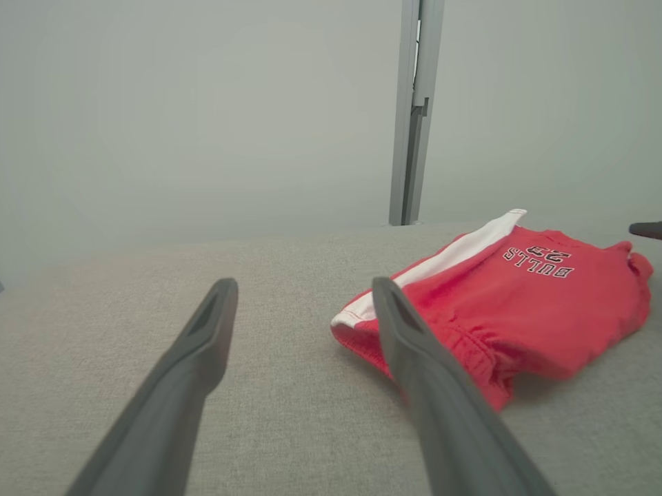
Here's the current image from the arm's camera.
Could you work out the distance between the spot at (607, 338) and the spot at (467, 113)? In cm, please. About 55.7cm, straight-line.
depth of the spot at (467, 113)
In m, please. The spot at (467, 113) sits about 0.669m away.
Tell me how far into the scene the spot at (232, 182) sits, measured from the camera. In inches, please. 26.1in from the camera.
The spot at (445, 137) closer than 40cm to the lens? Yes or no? No
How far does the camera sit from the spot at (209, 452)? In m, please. Roughly 0.193m from the viewpoint.
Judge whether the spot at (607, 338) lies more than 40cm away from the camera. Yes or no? No
